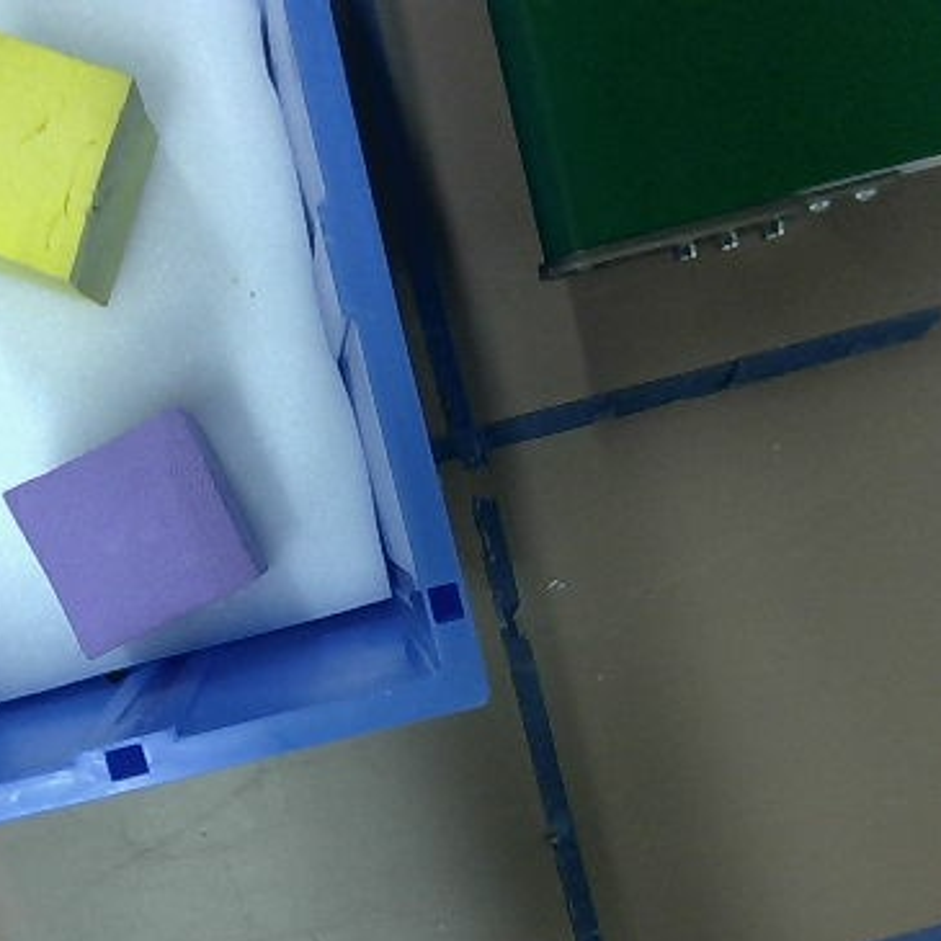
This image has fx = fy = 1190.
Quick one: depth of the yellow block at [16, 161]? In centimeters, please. 34.9 centimeters
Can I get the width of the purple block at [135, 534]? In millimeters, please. 61 millimeters
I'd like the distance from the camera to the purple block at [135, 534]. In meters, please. 0.365 meters
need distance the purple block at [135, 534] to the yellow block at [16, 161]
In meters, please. 0.114 meters
